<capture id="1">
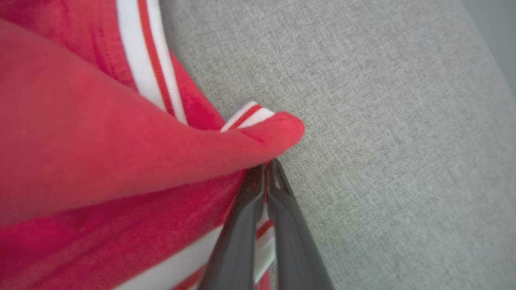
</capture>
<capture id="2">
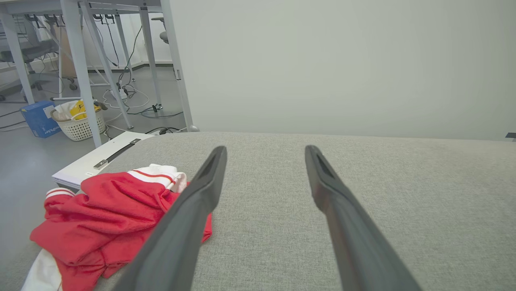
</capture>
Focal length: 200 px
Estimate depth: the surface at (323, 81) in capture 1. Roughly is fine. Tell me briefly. Close to 99 millimeters.
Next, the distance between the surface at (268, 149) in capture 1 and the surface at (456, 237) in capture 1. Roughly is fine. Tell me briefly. About 122 millimeters.
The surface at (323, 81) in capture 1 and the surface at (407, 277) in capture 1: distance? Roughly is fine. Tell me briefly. approx 113 millimeters
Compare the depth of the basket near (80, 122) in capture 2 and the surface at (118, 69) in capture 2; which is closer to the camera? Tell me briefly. The basket near (80, 122) in capture 2 is closest.
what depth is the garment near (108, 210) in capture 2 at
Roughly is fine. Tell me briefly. Depth: 217 millimeters.
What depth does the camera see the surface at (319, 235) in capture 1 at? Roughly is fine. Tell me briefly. Estimated at 95 millimeters.
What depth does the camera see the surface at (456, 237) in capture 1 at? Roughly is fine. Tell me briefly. I'd estimate 106 millimeters.
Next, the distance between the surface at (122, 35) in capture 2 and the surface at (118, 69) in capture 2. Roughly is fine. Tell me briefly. ~418 millimeters
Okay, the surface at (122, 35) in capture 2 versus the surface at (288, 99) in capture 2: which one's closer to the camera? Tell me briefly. The surface at (288, 99) in capture 2 is closer.
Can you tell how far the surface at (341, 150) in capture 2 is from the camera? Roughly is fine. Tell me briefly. Roughly 401 millimeters from the viewpoint.
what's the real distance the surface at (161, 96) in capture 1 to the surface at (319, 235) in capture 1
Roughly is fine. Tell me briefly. They're about 97 millimeters apart.
